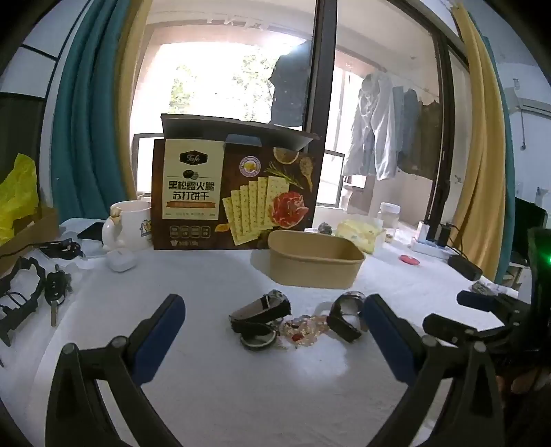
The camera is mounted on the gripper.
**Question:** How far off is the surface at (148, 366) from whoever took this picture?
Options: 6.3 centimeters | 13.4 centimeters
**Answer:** 6.3 centimeters

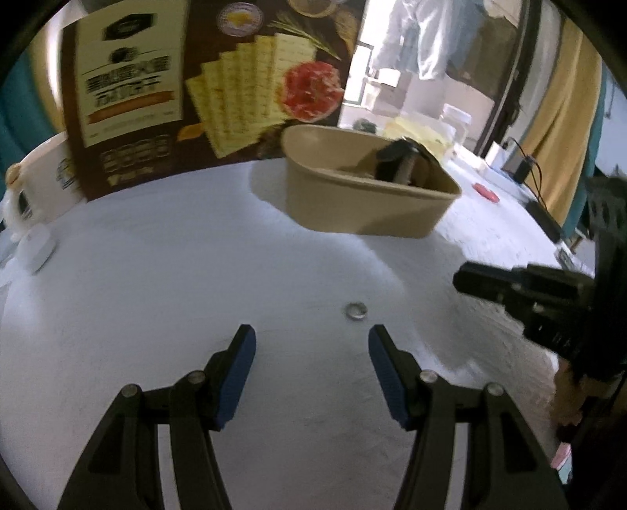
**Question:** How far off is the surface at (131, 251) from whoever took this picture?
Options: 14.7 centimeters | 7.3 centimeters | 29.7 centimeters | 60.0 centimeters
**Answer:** 14.7 centimeters

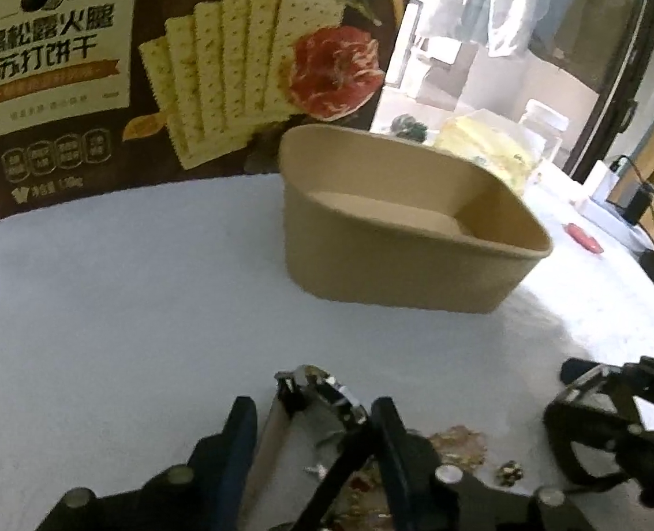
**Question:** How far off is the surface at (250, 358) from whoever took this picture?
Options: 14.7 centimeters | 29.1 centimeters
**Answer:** 14.7 centimeters

